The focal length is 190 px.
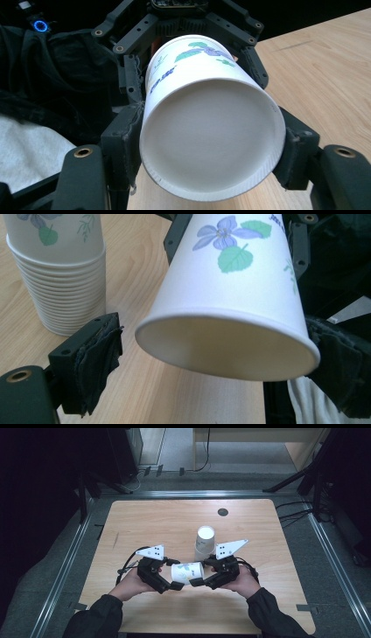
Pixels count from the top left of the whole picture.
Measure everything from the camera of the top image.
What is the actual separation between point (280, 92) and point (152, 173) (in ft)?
1.024

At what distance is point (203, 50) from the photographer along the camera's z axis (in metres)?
0.086

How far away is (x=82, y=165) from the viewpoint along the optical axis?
0.200 feet

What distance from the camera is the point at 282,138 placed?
0.072m

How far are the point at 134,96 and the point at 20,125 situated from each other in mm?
267

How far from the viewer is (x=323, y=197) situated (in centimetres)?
6.2

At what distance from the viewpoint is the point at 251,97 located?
0.067m

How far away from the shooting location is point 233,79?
63 mm

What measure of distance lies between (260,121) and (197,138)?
0.024 metres

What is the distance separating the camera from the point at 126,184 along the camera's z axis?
0.071 meters

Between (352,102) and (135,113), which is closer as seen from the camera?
(135,113)

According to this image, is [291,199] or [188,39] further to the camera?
[291,199]

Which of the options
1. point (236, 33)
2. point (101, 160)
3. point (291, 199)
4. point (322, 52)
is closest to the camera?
point (101, 160)

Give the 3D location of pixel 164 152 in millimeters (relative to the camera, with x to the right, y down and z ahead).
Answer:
(-8, 18, 73)

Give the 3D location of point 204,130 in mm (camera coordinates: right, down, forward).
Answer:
(7, 9, 71)

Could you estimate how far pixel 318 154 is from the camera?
0.070 m

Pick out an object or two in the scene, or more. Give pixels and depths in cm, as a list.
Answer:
- paper cup [206, 153]: 7.4 cm

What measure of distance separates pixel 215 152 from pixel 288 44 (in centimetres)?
45.7
